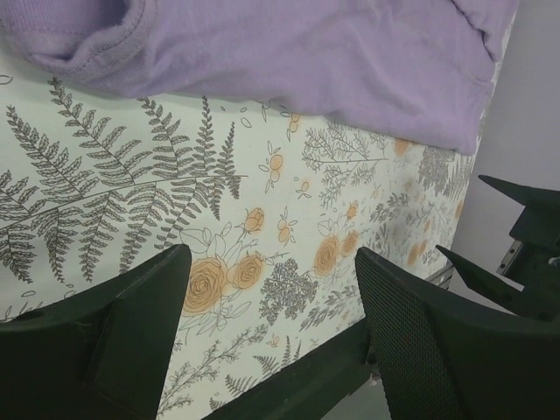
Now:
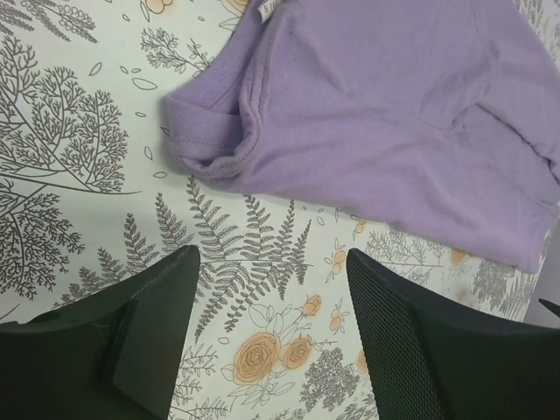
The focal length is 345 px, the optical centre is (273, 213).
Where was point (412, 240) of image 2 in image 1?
[353, 133]
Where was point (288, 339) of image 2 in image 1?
[234, 260]
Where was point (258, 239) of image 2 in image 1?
[172, 153]
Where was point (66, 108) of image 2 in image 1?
out of view
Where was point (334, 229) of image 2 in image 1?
[264, 131]
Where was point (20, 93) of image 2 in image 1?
out of view
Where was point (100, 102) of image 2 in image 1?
out of view
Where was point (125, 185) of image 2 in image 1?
out of view
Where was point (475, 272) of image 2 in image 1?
[419, 160]
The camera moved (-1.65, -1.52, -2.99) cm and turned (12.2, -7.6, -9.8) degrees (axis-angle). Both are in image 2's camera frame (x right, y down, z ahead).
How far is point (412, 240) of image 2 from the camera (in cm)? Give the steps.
Same point in image 1: (353, 133)
Lens distortion: small
Without the rotation = (353, 133) rotated by (-12.2, 7.6, 9.8) degrees = (407, 225)
Shift in y = 225 − 240 = -15 px
Pixels from centre = 225 − 213 = 12 px
Depth = (focal length × move down − pixels from centre × move ahead) ÷ shift = (345 × (-1.52) − 12 × (-2.99)) ÷ (-15) = (-524.4 − (-35.88)) ÷ (-15) = -488.52 ÷ (-15) = 32.6 cm
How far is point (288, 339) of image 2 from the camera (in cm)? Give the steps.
Same point in image 1: (234, 260)
Lens distortion: small
Without the rotation = (234, 260) rotated by (-12.2, 7.6, 9.8) degrees = (265, 333)
Shift in x = 265 − 288 = -23 px
Pixels from centre = 265 − 273 = -8 px
Depth = (focal length × move right − pixels from centre × move ahead) ÷ shift = (345 × (-1.65) − (-8) × (-2.99)) ÷ (-23) = (-569.25 − 23.92) ÷ (-23) = -593.17 ÷ (-23) = 25.8 cm
